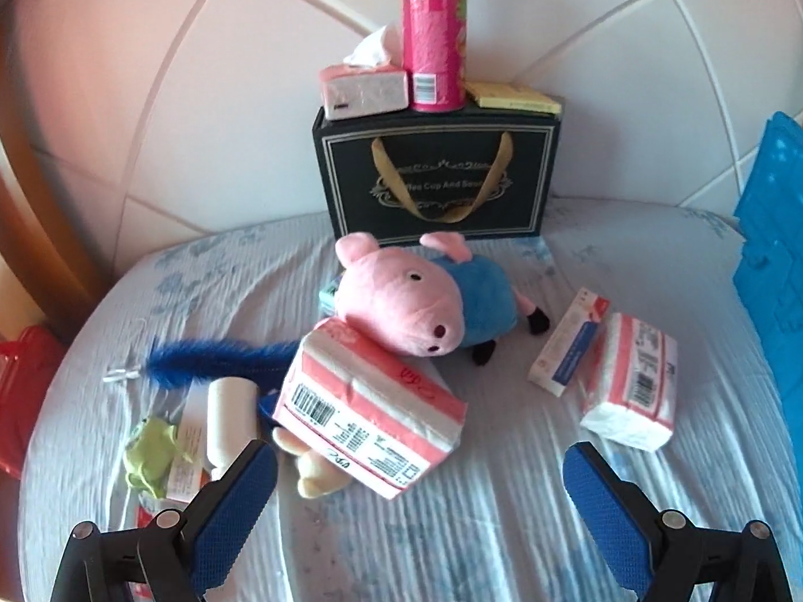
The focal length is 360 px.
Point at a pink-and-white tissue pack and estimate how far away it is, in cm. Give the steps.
Pixel: (362, 406)
Edges: (294, 360), (441, 461)
Apparent span = √((441 − 294)² + (461 − 360)²) = 178 px
Actual span ≈ 11.5 cm
Depth = focal length × actual span ÷ apparent span = 360 × 11.5 ÷ 178 = 23.3 cm
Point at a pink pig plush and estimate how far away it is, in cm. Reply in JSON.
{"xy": [416, 305], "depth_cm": 22.6}
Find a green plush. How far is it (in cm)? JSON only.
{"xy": [152, 447], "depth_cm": 24.9}
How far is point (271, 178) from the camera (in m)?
0.471
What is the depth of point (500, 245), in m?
0.459
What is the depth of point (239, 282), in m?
0.437
